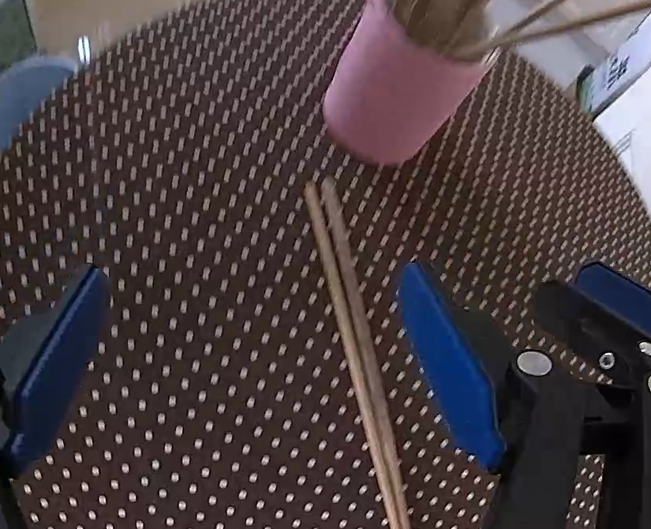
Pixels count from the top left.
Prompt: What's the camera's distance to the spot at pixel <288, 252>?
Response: Approximately 28.9 cm.

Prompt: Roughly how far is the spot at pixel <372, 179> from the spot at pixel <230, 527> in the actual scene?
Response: Approximately 23.4 cm.

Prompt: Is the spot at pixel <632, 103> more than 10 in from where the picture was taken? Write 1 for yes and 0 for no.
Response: 1

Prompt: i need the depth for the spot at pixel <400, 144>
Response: Approximately 30.4 cm.

